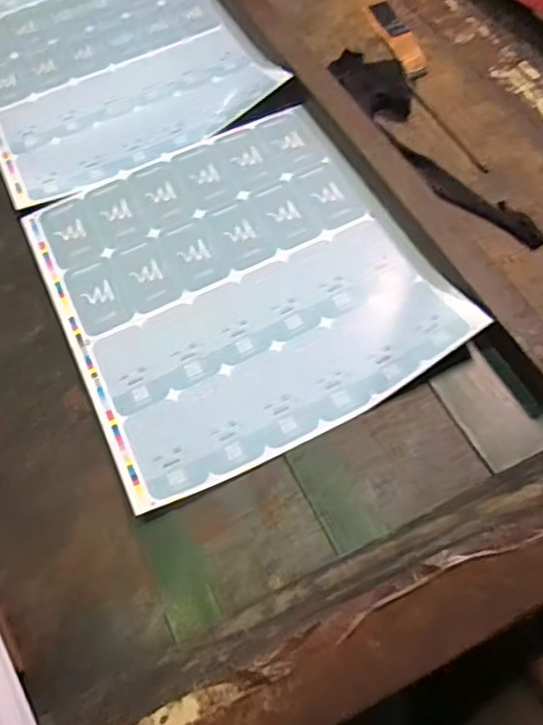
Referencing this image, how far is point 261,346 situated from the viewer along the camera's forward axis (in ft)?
2.100

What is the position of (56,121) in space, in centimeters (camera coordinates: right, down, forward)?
(-27.3, -30.5, 81.8)

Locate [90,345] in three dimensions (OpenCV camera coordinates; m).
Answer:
(-0.182, -0.018, 0.659)

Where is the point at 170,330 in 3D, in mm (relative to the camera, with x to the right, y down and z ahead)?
(-102, -33, 660)

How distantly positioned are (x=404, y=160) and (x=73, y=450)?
1.463ft

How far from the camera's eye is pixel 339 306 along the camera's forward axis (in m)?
0.662

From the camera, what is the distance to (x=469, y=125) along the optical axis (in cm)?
76.4

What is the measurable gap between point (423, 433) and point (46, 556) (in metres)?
0.343

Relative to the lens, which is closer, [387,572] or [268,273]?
[387,572]

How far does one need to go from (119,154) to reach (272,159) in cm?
18.8

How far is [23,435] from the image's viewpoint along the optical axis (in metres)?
0.614

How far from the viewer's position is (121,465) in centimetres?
59.1

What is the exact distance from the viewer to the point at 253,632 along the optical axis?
0.502 m

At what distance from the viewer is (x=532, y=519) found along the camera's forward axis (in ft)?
1.736

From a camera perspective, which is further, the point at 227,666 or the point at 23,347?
the point at 23,347

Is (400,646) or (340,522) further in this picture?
(340,522)

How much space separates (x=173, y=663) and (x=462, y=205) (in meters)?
0.518

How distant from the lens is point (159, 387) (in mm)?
630

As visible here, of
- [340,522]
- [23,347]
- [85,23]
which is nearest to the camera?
[340,522]

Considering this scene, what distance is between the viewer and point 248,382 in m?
0.622

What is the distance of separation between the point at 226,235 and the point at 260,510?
1.002 feet

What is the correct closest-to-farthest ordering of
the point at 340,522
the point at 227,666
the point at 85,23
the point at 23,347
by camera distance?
the point at 227,666 < the point at 340,522 < the point at 23,347 < the point at 85,23

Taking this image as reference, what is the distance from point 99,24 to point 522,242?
0.665 metres
